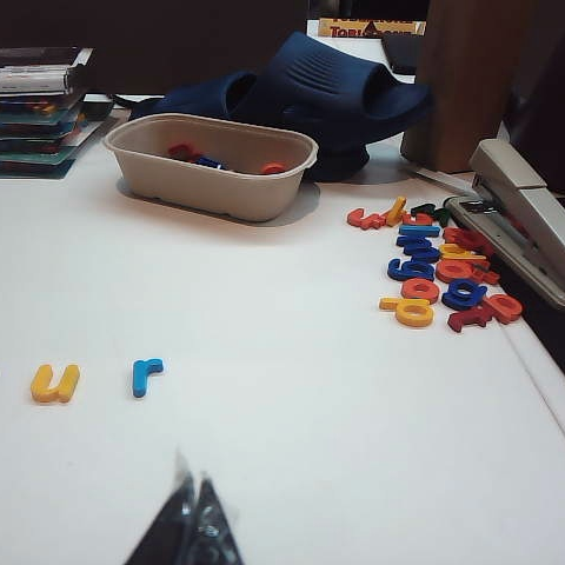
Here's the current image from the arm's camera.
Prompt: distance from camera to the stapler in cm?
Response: 38.1 centimetres.

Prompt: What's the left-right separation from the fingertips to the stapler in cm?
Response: 20.7 centimetres to the right.

